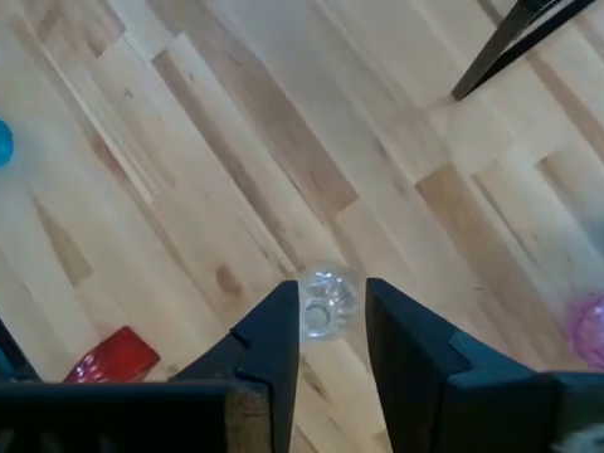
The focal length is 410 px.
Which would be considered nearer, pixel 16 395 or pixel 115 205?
pixel 16 395

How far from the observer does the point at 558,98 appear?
1.129 ft

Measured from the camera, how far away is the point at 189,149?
1.315 feet

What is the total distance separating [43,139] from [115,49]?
123 millimetres

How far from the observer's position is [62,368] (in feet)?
1.455

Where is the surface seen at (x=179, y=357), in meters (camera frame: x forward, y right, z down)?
(0.419, -0.127, 0.136)

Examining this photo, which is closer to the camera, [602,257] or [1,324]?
[602,257]

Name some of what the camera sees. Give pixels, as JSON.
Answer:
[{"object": "small clear round glass vase", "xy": [322, 300]}]

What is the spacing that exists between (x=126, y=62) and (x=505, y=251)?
0.402m

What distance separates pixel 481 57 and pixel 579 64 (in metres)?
0.138

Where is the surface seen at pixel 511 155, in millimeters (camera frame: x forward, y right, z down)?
(354, 179, -61)

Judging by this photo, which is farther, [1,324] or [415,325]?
[1,324]

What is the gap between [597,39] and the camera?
13.23 inches

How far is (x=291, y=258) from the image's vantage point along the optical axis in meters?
0.392

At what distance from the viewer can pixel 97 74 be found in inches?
16.19

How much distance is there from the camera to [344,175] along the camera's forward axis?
37.9 centimetres

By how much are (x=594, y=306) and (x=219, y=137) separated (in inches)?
13.99

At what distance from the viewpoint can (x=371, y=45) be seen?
366 millimetres
